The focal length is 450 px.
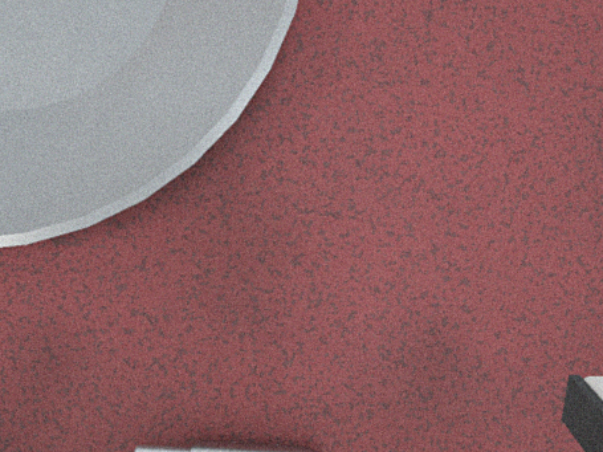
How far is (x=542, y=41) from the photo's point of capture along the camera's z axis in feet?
0.494

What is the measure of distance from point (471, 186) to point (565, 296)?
1.98 inches

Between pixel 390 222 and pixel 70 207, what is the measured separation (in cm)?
9.6

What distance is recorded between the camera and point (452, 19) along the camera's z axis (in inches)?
5.85

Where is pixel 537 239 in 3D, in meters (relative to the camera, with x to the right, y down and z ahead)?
(0.080, 0.004, 0.154)

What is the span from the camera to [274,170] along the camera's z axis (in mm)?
148

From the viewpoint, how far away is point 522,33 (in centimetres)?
15.0

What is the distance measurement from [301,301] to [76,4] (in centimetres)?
11.7

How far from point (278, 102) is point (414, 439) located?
0.122m

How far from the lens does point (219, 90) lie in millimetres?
125

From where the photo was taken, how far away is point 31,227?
12.2cm

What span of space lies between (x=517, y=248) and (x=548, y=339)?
34 mm

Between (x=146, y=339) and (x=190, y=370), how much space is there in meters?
0.017

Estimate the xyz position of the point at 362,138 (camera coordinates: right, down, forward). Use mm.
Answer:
(20, -29, 149)

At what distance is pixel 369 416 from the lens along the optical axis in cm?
15.5

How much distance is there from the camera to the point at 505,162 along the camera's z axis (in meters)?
0.152

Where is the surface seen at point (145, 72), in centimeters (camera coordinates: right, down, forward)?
(-4.8, -4.7, 13.7)

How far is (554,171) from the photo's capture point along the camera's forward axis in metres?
0.153
